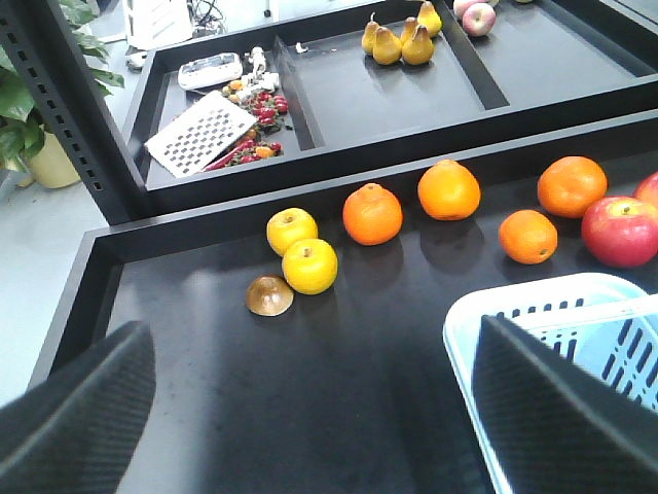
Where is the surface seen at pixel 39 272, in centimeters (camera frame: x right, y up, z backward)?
(-103.4, -17.0, -191.4)

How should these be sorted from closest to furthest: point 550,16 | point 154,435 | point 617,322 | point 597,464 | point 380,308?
point 597,464 → point 617,322 → point 154,435 → point 380,308 → point 550,16

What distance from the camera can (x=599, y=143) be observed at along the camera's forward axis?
2.746 feet

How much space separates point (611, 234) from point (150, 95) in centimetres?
107.2

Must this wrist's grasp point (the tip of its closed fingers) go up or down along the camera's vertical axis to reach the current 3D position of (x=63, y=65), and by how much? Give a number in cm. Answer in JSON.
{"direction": "up", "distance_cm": 25.5}

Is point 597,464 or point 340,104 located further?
point 340,104

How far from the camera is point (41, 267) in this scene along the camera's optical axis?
193.4 centimetres

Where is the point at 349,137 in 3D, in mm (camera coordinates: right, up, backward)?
(66, 185, -1058)

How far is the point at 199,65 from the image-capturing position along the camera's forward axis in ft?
4.39

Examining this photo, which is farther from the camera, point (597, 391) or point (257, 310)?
point (257, 310)

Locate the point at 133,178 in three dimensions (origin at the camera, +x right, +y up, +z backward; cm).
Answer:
(-30.8, 8.0, -85.5)

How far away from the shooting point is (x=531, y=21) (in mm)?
1313

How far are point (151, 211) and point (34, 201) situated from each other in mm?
1674

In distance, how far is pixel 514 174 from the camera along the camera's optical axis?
2.810ft

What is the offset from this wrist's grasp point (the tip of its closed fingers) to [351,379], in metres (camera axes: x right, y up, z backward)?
(0.042, -0.159, -0.513)

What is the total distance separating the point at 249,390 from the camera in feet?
2.11

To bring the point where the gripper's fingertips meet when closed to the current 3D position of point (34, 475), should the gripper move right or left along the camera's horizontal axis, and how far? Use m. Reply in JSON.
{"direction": "left", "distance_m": 0.039}

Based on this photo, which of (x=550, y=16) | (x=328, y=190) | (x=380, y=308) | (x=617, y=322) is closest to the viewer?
(x=617, y=322)

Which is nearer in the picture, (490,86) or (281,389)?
(281,389)

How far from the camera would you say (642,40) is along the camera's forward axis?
1.07 m

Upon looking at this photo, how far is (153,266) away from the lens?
2.805 feet

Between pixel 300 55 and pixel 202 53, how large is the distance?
10.95 inches

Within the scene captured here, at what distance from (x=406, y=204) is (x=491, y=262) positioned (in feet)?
0.61

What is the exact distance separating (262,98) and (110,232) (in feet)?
1.72

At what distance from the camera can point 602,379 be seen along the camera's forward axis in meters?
0.56

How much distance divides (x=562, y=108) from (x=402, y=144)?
0.29m

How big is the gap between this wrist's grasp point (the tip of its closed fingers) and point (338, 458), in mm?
496
